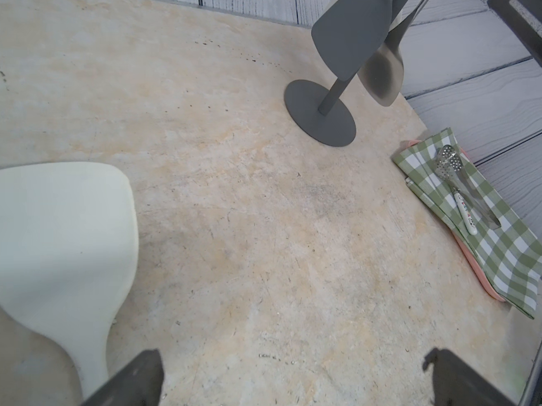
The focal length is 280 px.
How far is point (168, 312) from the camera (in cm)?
22.2
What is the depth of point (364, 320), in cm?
30.7
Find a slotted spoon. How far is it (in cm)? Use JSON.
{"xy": [451, 160], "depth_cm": 53.6}
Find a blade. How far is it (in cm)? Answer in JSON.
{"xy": [350, 32], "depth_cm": 33.3}
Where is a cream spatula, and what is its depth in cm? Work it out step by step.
Location: (52, 229)
Opposite edges: (40, 163), (69, 355)
Size in pixels = √((69 - 40)² + (355 - 163)²) = 194 px
Actual size ≈ 13.4 cm
Depth = focal length × actual size / size in pixels = 280 × 13.4 / 194 = 19.3 cm
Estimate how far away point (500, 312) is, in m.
0.434
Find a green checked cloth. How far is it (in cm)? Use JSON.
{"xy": [491, 238], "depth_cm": 51.5}
